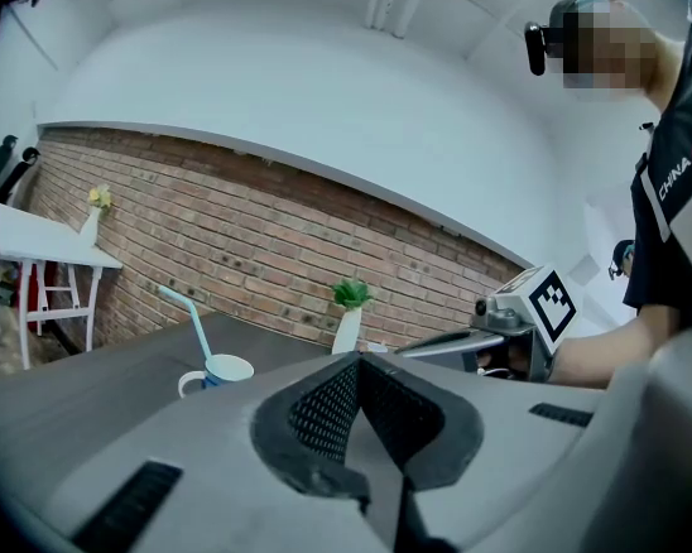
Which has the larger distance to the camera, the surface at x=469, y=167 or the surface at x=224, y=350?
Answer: surface at x=469, y=167
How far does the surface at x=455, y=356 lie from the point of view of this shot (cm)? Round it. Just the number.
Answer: 15
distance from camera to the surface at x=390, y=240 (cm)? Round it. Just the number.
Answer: 85
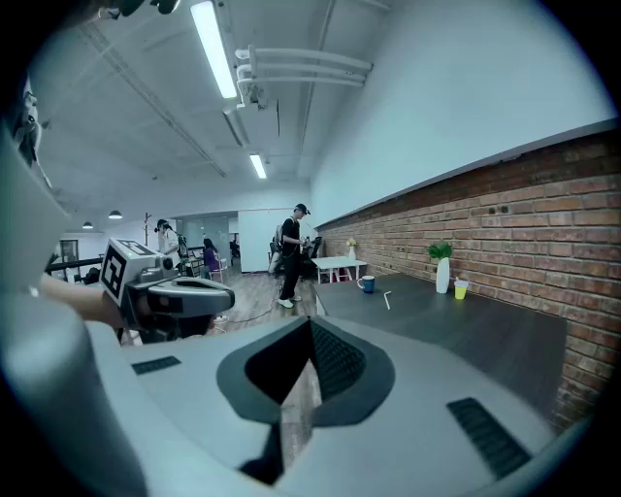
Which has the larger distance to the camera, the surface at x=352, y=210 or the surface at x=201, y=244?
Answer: surface at x=201, y=244
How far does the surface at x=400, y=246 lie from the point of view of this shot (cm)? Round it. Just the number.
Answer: 122
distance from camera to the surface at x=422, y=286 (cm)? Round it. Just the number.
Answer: 81
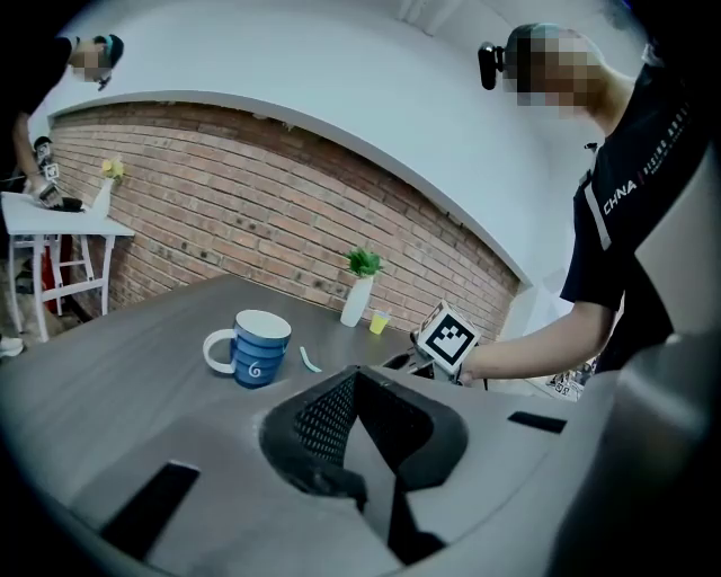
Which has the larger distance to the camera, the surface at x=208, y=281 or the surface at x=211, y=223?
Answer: surface at x=211, y=223
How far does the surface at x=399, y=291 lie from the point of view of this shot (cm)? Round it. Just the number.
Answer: 85
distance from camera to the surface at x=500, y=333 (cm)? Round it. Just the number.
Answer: 124
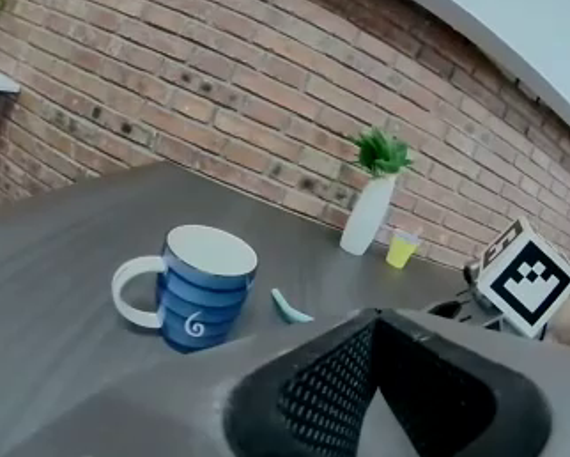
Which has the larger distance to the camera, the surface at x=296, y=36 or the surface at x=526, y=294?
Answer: surface at x=296, y=36
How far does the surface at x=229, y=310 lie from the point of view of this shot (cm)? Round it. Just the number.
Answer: 23
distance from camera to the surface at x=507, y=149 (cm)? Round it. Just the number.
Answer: 66
